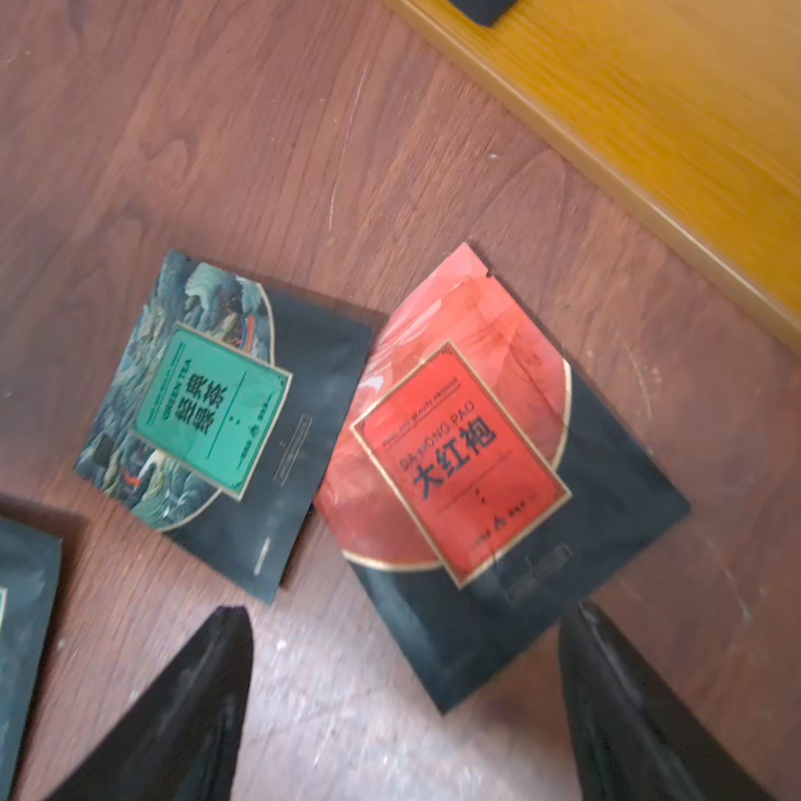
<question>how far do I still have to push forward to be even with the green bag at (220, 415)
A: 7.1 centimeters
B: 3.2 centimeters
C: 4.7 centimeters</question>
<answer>A</answer>
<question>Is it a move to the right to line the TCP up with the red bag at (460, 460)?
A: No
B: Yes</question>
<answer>B</answer>
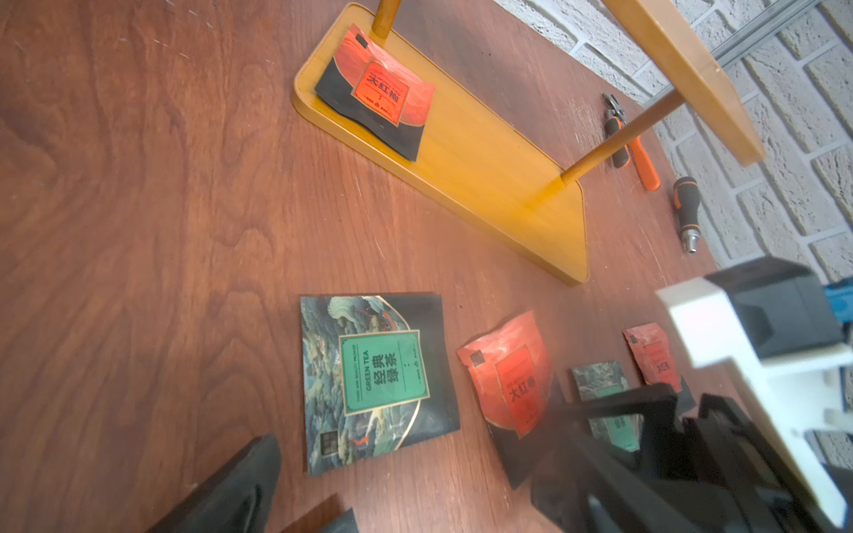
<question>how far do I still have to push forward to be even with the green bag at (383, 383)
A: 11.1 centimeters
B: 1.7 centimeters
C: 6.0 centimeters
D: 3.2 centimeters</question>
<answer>C</answer>
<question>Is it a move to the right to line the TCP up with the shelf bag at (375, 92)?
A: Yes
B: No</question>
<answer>B</answer>
